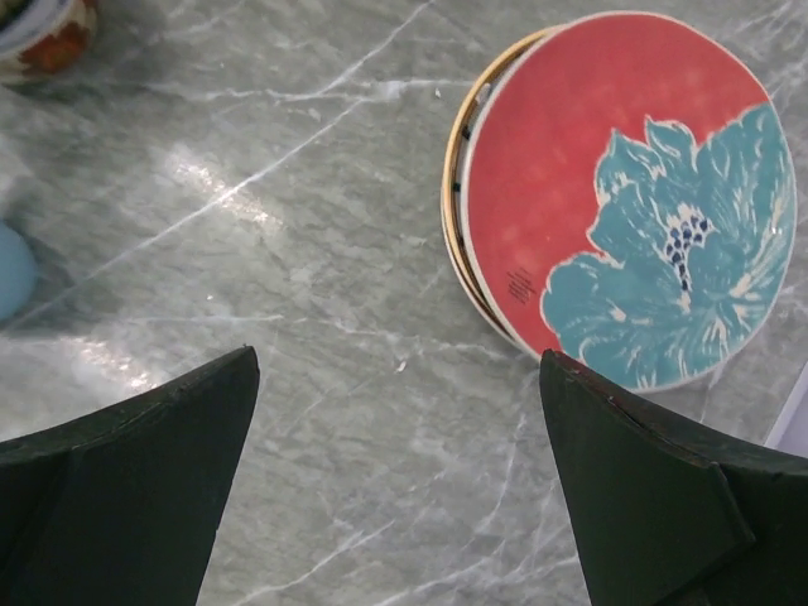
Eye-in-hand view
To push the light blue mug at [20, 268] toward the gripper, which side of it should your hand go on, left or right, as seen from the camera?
Left.
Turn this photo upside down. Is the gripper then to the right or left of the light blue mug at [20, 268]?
Left.
